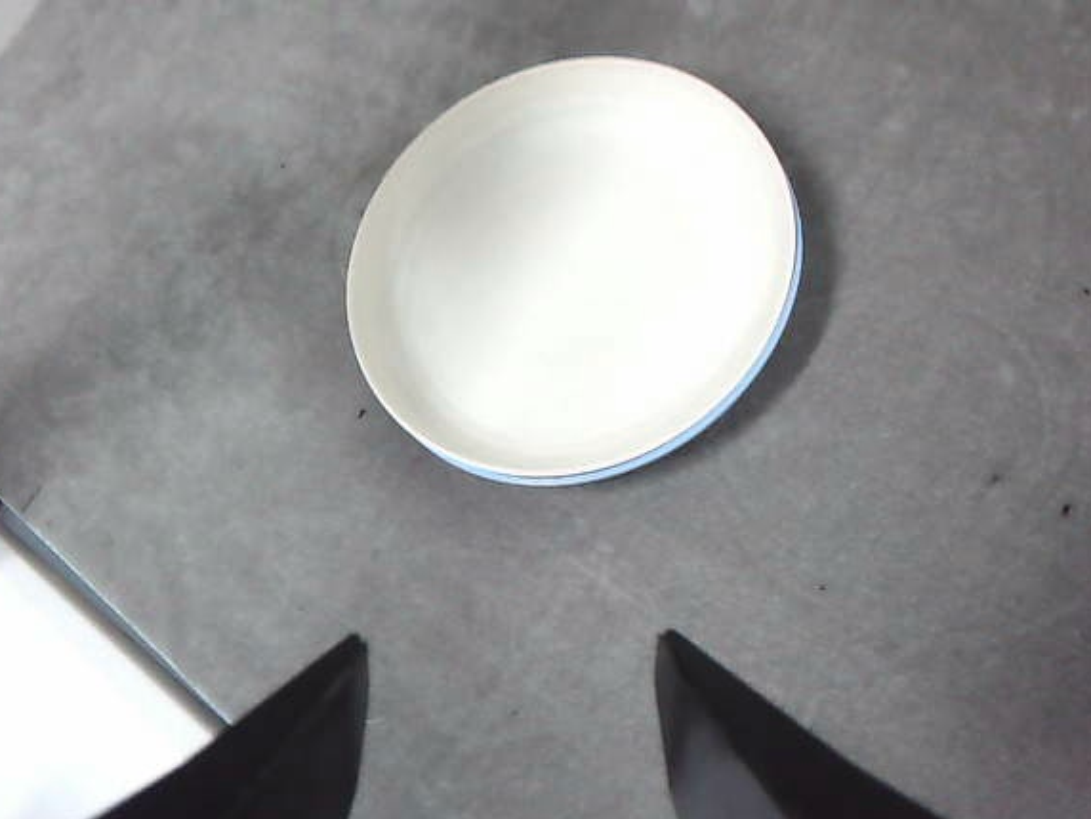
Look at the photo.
Distance, the blue plate at 779,325 to the white plate at 573,258? (in centimeters) Number only.
11.0
Does the white plate at 573,258 measure less than 10 cm from side to side? Write 1 for yes and 0 for no.
0
What's the camera depth reading for the blue plate at 779,325? (in centimeters) Number only.
34.2
